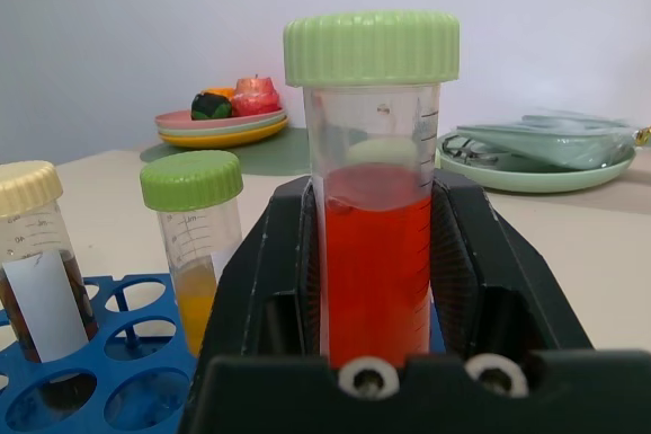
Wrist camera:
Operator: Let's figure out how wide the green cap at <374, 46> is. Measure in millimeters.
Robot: About 11 mm.
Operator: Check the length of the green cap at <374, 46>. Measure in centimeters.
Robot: About 2.9 cm.
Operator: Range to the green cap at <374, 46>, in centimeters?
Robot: About 6.8 cm.
